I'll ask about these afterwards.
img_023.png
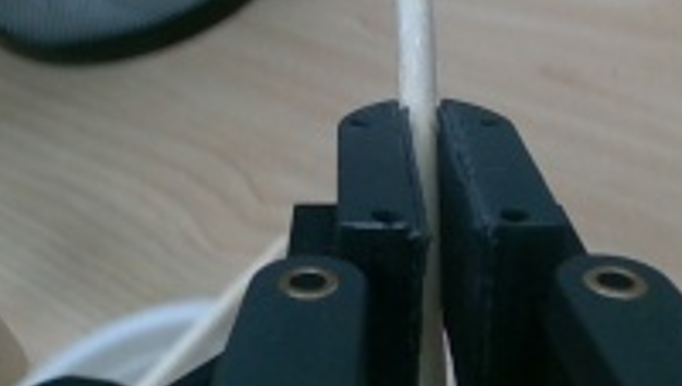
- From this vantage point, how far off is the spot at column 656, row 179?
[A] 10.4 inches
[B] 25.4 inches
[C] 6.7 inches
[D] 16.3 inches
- [A]
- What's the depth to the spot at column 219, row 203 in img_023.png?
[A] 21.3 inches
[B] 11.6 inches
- [B]
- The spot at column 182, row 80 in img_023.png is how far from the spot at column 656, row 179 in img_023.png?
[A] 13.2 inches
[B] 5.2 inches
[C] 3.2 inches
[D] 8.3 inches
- [D]
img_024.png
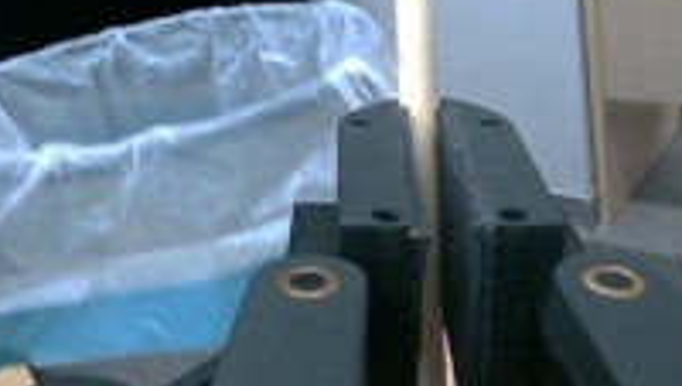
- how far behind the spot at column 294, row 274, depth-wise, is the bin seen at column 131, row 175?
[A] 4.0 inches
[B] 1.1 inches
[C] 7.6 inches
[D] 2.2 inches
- [C]
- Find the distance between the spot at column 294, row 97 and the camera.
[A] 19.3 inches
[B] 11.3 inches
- [B]
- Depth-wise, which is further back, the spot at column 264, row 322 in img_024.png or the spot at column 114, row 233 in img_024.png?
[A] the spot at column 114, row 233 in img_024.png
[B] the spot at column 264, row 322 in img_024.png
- [A]
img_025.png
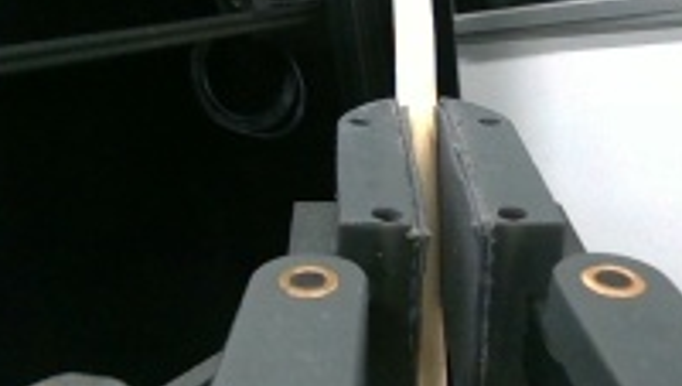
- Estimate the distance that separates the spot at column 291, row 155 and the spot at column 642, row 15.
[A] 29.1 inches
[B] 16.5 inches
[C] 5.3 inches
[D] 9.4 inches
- [A]
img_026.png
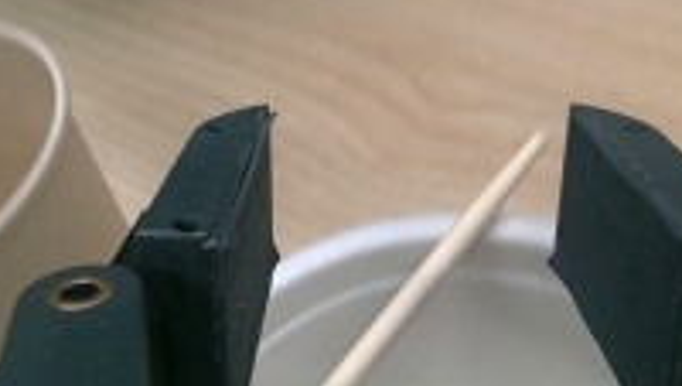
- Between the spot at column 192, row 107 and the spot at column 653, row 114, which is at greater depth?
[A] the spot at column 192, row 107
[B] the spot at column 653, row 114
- [A]
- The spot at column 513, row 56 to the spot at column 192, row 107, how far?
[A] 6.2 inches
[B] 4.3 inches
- [B]
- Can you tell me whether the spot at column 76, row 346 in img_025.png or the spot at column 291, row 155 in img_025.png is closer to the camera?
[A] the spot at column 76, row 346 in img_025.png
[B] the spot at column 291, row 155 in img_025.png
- [A]
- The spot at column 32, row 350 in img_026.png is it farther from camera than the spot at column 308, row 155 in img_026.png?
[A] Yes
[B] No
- [B]
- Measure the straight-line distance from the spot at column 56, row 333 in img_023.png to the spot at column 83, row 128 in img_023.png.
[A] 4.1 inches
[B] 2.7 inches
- [A]
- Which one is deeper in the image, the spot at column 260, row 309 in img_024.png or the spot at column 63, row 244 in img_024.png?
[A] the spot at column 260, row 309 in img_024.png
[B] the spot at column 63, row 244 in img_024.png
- [B]
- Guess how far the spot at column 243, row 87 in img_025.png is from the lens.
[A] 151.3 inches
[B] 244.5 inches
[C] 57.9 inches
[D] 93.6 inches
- [C]
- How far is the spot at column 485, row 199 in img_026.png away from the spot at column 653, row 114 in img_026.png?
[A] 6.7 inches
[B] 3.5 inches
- [B]
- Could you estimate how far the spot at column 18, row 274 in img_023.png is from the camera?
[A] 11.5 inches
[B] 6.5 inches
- [A]
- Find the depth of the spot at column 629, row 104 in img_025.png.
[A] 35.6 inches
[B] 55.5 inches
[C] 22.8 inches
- [B]
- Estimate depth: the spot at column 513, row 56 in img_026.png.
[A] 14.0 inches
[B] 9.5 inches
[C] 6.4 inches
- [B]
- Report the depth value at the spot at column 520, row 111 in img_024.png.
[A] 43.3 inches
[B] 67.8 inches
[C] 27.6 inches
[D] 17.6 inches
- [B]
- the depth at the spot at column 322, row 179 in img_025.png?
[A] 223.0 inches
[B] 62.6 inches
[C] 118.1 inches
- [B]
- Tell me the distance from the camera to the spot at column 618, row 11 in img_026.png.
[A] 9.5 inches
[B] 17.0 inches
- [A]
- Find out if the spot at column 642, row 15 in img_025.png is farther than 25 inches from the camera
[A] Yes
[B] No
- [A]
